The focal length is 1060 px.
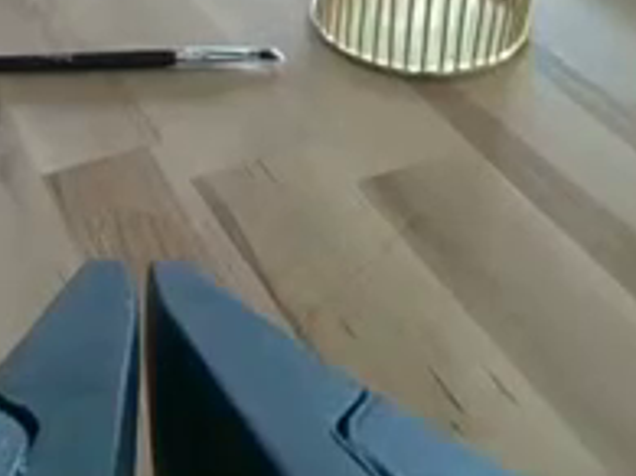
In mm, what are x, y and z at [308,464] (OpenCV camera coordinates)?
(-1, 14, 69)

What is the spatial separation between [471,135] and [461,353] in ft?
0.306

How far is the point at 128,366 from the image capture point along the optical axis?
80 millimetres

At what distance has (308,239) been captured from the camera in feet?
1.061

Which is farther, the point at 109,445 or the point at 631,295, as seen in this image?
the point at 631,295

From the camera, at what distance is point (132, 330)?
8.7 centimetres

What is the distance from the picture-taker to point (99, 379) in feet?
0.253

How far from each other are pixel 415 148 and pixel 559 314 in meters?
0.075

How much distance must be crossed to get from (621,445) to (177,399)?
0.690 ft

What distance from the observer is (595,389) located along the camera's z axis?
11.55 inches

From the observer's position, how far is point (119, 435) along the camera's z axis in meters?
0.070

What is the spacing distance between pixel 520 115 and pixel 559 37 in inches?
2.07

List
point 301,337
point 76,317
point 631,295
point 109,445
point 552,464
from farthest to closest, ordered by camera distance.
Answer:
point 631,295 → point 301,337 → point 552,464 → point 76,317 → point 109,445

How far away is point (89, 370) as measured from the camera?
7.8 centimetres

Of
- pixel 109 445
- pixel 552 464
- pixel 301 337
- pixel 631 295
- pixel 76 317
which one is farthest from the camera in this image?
pixel 631 295

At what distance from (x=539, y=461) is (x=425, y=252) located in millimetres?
70

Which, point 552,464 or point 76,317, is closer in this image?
point 76,317

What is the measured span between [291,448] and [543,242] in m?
0.268

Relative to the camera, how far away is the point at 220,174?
341 mm

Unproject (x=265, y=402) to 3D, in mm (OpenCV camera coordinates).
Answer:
(-4, 11, 77)

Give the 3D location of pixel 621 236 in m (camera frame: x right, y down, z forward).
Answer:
(0.083, -0.002, 0.336)

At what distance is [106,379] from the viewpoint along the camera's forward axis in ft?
0.253

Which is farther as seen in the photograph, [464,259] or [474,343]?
[464,259]
